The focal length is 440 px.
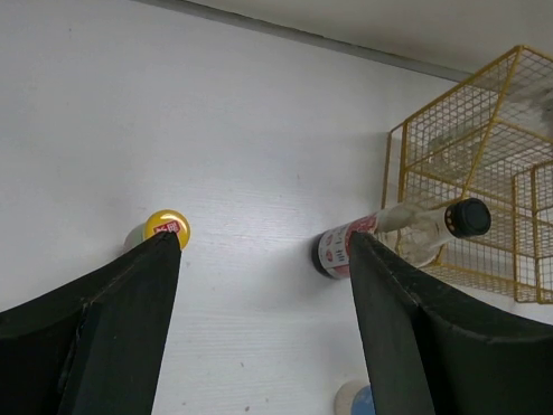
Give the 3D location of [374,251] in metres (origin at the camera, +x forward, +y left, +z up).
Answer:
(0.120, -0.027, -0.012)

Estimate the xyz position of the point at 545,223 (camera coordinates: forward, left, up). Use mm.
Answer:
(683, -425, -25)

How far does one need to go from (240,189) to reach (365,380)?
0.284 metres

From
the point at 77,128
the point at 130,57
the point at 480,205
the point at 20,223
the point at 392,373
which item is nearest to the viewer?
the point at 392,373

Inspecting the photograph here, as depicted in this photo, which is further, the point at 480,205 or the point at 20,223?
the point at 20,223

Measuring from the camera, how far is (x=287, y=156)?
581mm

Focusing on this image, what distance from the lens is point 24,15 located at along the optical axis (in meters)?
0.499

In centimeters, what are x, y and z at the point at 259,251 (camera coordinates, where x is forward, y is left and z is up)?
(53.6, 2.1, -5.3)

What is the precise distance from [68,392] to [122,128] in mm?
476

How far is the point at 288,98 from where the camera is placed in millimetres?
603

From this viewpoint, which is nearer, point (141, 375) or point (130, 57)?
point (141, 375)

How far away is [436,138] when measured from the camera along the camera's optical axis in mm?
640

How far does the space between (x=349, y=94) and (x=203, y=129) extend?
234mm

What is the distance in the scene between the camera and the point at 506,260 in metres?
0.676

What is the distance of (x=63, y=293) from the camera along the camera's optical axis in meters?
0.093

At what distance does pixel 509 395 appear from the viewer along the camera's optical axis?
0.169 ft

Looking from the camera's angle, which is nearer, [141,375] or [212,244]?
[141,375]

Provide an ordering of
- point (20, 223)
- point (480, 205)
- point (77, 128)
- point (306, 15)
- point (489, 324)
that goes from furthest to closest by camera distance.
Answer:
point (306, 15)
point (77, 128)
point (20, 223)
point (480, 205)
point (489, 324)

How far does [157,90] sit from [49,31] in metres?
0.138

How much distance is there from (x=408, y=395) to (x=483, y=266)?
2.117ft

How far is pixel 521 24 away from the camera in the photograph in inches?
25.18

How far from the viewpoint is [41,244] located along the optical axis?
0.453 meters

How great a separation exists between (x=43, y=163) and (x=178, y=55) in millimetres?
214
